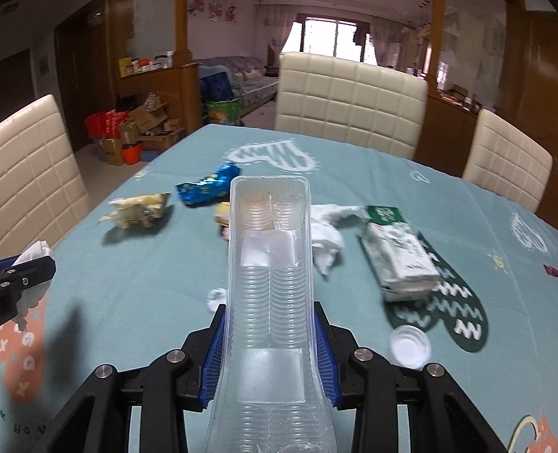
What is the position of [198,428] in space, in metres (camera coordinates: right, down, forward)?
(-0.054, 0.136, 0.119)

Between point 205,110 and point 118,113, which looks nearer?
point 118,113

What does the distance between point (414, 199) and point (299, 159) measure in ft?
0.684

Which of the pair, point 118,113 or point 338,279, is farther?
point 118,113

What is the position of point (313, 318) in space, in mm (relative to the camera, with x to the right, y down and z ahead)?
(19, 49, 125)

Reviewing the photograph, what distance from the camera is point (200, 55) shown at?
120.97 inches

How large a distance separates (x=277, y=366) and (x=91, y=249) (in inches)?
10.35

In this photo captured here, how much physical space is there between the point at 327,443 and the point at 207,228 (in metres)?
0.241

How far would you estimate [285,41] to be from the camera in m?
4.637

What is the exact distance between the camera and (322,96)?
58.3cm

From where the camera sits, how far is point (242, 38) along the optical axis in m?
4.022

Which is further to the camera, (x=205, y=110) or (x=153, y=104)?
(x=205, y=110)

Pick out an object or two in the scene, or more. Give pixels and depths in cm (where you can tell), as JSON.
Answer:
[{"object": "white cap", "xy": [410, 345], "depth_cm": 17.4}, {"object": "long clear plastic tray", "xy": [269, 295]}]

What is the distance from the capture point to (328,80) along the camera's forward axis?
1.832 ft

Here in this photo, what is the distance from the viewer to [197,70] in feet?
6.030

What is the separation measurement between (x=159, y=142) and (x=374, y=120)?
201.5cm

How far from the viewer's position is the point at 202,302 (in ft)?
0.659

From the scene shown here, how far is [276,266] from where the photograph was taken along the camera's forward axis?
145mm
